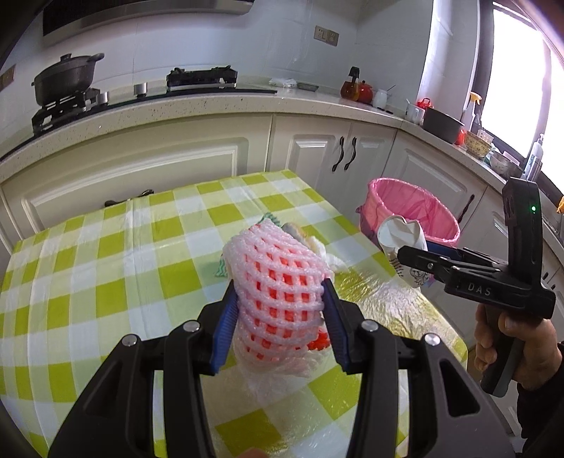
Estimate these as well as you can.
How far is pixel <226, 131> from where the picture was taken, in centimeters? 45.3 centimeters
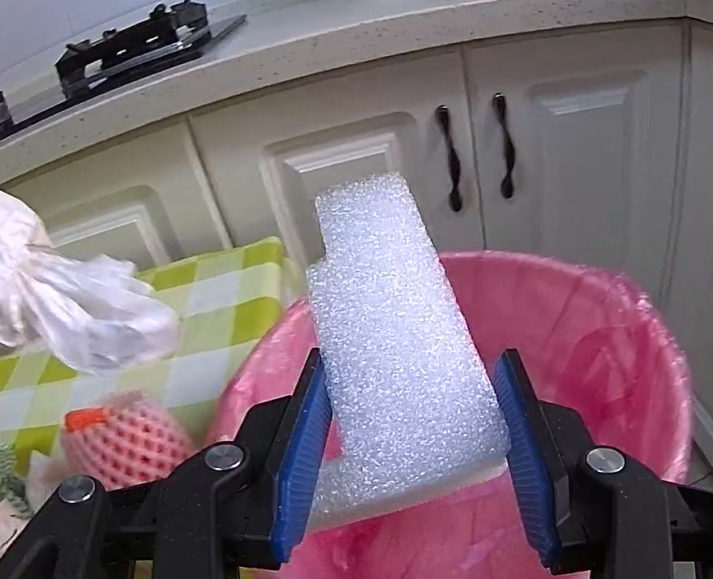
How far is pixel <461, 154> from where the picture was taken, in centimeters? 53.8 centimeters
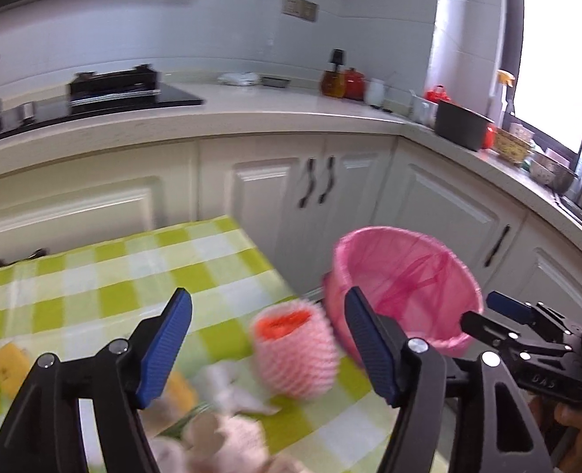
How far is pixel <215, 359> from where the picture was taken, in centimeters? 27.9 centimeters
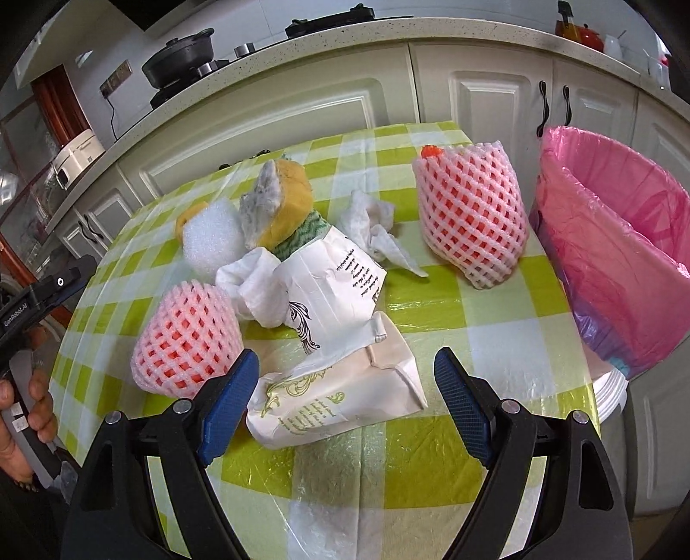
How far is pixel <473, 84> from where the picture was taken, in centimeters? 34.0 centimeters
